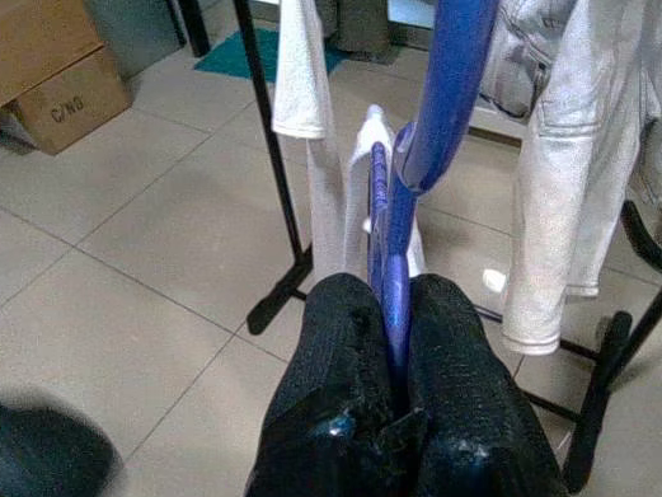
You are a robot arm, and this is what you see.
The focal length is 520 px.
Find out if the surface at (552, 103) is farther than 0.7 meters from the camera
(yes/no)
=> no
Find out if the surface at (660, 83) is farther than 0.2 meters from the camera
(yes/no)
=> yes
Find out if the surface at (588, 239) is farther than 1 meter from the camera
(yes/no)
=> no
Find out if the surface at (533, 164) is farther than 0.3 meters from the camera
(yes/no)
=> yes
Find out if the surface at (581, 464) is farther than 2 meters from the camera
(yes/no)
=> no
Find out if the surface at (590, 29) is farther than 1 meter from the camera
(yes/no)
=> no
